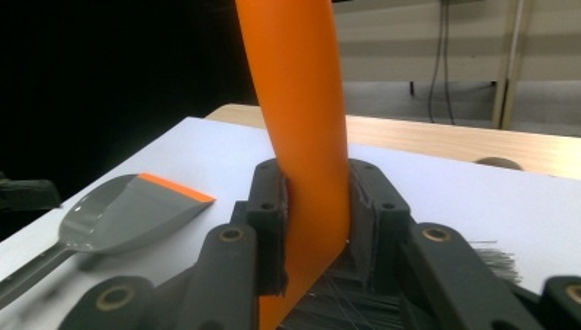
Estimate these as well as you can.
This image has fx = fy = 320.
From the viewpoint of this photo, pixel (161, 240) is 37 cm away.
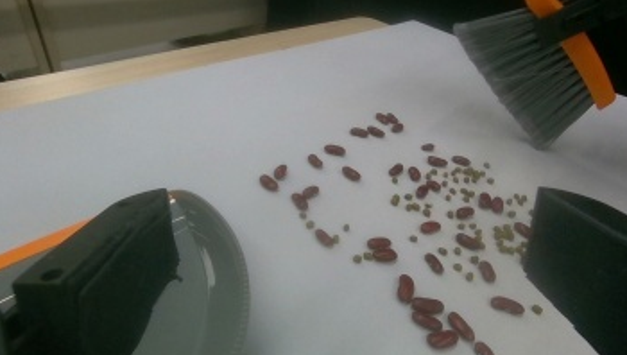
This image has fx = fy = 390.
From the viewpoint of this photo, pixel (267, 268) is 22 cm away.
